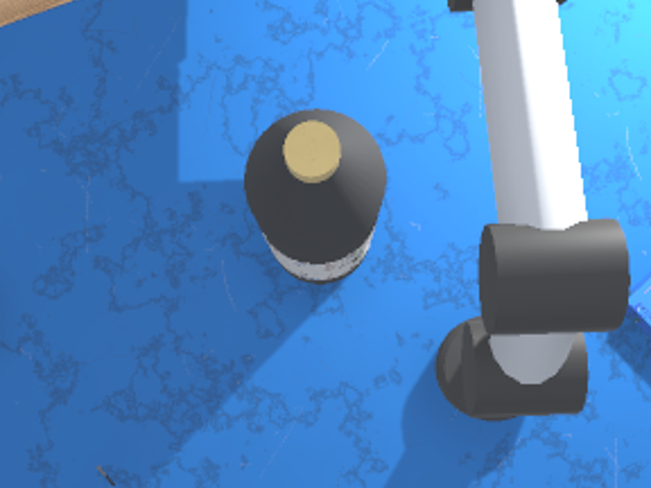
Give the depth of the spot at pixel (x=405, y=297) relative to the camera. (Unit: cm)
About 79.3 centimetres.
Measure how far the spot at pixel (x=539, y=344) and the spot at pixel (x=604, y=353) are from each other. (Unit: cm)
Best guess: 23.9 centimetres.
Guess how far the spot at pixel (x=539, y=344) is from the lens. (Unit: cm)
57.1 centimetres from the camera.
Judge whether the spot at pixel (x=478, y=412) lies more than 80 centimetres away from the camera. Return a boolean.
false
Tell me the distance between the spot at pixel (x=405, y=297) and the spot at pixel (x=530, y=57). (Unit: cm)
Somewhere around 27.1 centimetres.
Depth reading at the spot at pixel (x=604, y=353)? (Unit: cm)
It's roughly 78.5 centimetres from the lens.
